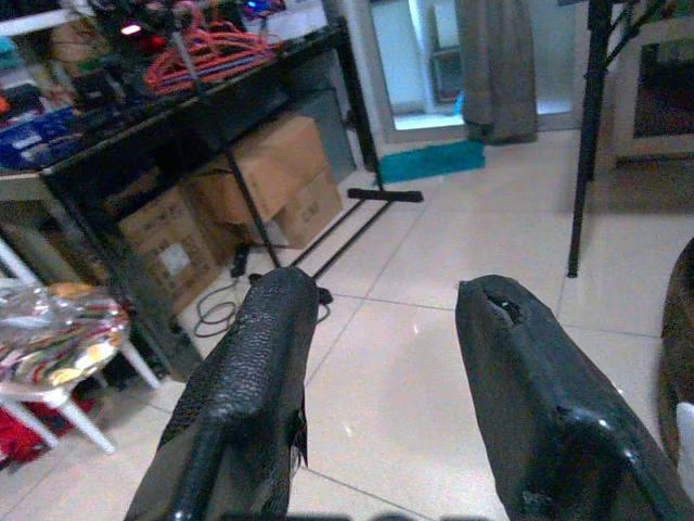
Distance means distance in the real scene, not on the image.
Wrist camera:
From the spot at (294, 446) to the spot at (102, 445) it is 50.7 in.
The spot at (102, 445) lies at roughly 43.3 in from the camera.
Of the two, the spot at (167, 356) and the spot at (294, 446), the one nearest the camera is the spot at (294, 446).
